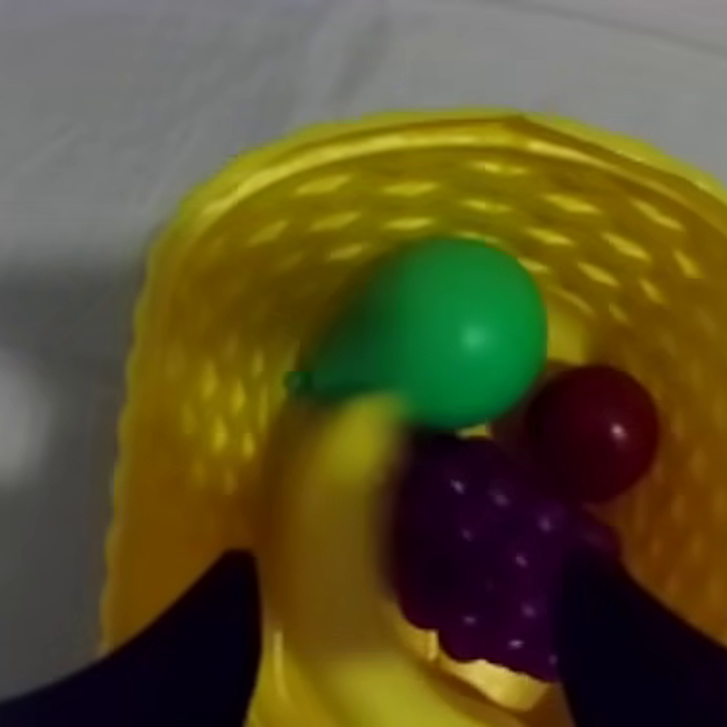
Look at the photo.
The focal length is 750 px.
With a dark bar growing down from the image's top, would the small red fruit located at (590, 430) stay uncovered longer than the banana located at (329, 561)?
no
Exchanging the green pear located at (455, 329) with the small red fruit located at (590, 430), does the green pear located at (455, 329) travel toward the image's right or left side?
right
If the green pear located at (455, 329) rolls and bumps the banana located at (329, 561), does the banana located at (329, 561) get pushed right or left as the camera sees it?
left
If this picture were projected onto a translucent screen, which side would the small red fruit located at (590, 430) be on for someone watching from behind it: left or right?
left
